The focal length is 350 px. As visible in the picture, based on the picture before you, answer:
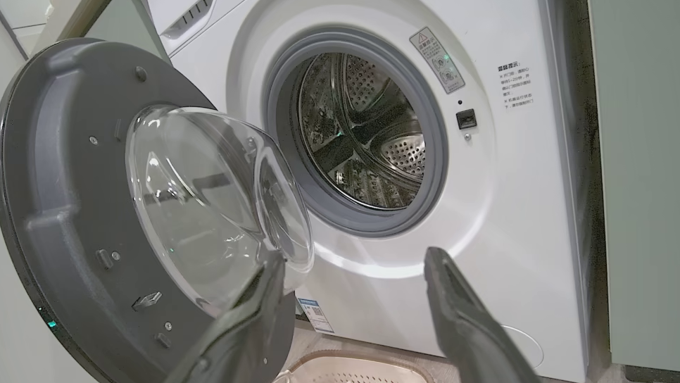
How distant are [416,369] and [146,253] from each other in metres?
0.411

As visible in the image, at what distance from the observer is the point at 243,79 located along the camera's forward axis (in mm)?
593

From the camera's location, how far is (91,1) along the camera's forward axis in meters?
0.665

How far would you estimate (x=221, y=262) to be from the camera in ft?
1.234

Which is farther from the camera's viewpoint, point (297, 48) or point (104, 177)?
point (297, 48)

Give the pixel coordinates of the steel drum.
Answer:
(367, 134)

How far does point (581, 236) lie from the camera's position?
42.3 centimetres

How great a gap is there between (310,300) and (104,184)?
0.584 metres

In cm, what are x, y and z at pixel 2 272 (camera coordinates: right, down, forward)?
(-89.7, 21.5, 89.7)

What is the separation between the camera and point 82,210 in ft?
0.923

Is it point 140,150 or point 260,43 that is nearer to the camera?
point 140,150

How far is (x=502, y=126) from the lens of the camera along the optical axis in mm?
390

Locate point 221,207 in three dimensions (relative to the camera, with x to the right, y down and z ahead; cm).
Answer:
(-13.3, 1.9, 39.3)

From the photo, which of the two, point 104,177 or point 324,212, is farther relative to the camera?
point 324,212

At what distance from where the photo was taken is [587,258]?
1.477 feet

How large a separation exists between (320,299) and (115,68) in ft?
1.957

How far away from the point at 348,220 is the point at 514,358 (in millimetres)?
570

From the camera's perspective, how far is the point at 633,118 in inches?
12.79
